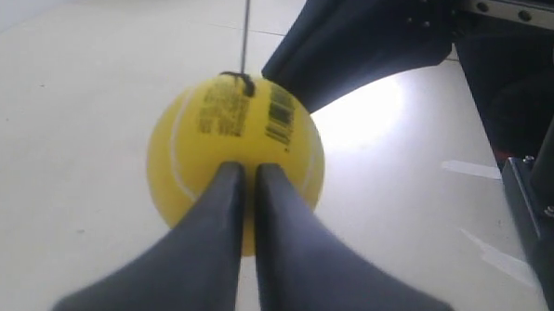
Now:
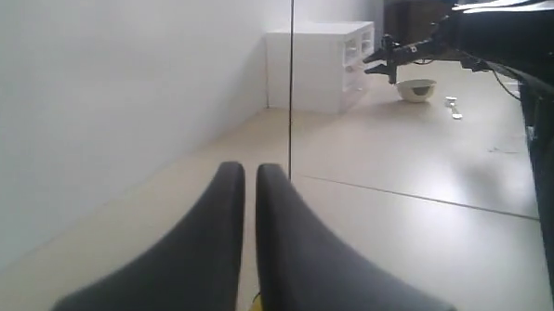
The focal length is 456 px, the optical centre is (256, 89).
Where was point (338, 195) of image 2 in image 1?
[257, 43]
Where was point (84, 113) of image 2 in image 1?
out of view
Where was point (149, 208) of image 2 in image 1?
[21, 56]
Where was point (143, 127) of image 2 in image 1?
out of view
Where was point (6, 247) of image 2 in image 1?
out of view
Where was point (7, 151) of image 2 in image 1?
out of view
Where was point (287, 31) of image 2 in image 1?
out of view
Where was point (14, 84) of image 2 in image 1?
out of view
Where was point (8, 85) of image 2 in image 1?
out of view
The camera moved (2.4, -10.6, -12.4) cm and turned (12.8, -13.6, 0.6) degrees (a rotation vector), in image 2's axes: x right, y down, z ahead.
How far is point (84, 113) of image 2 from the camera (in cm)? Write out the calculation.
In image 1: out of view, so can't triangulate
Depth ≈ 77.4 cm
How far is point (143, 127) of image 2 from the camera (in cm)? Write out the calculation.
In image 1: out of view, so can't triangulate
Depth ≈ 91.3 cm
